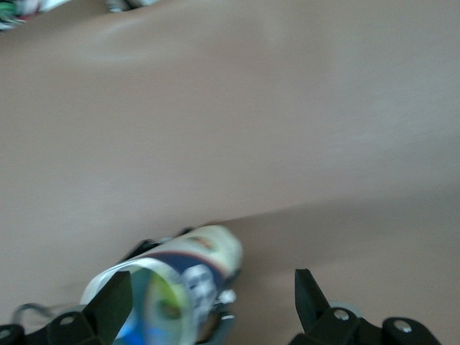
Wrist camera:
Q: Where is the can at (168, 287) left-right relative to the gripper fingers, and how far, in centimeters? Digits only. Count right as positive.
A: -2.9
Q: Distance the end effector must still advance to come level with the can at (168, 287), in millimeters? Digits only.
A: 10
